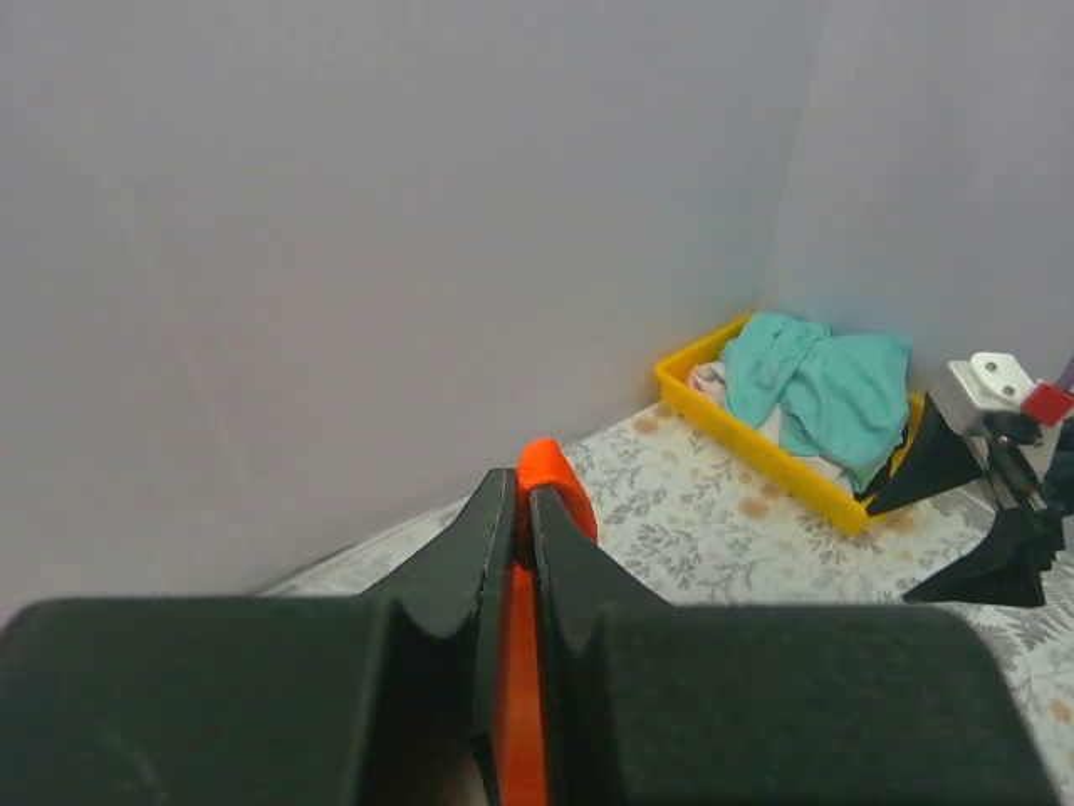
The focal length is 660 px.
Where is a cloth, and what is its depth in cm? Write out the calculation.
Position in the image: (836, 387)
Edges: (741, 334), (902, 429)
Size in pixels = √((902 − 741)² + (429 − 334)²) = 187 px
Physical size ≈ 26.2 cm
Distance from the camera = focal length × physical size ÷ size in pixels = 660 × 26.2 ÷ 187 = 92.5 cm
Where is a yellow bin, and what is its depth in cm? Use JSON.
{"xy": [818, 494], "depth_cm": 83.7}
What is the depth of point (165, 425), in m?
0.630
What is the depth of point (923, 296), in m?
0.858
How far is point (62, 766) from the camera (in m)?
0.029
